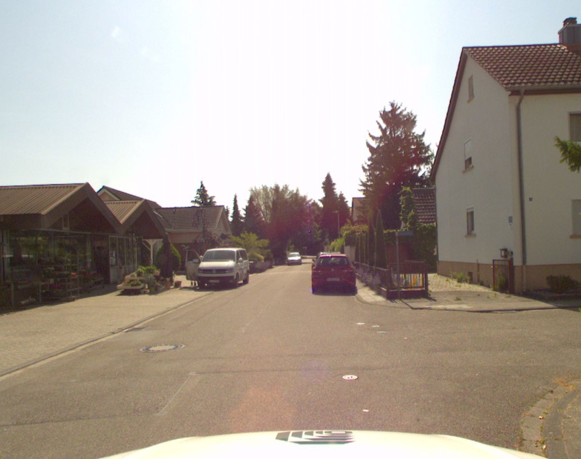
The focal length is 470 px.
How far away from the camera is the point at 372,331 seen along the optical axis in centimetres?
914

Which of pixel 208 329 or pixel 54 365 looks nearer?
pixel 54 365

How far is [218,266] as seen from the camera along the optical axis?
22.5 metres

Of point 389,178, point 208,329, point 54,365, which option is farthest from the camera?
point 389,178

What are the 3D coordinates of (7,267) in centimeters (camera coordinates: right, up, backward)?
(-1017, -138, -1740)

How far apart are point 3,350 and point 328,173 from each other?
208 feet

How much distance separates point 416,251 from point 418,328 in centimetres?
2058

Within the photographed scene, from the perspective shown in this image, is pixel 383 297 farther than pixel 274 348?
Yes

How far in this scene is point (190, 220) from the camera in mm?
47177

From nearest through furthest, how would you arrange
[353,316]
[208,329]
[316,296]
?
[208,329]
[353,316]
[316,296]

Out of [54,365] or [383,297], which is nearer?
[54,365]

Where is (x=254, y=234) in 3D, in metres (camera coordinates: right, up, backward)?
(-4.43, -0.69, -60.79)

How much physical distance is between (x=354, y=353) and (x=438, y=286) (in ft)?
39.9

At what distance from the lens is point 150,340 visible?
918cm

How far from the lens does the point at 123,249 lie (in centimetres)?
2676

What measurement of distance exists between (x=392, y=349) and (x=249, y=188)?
6337 cm

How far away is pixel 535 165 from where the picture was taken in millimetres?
14722

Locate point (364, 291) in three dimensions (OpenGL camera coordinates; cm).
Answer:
(290, -237, -1782)

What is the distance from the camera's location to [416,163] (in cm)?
5455

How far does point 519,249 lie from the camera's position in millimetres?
14689

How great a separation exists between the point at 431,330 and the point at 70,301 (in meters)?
14.4

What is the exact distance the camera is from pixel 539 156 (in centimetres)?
1477

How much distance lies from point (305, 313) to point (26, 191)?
14.1 m
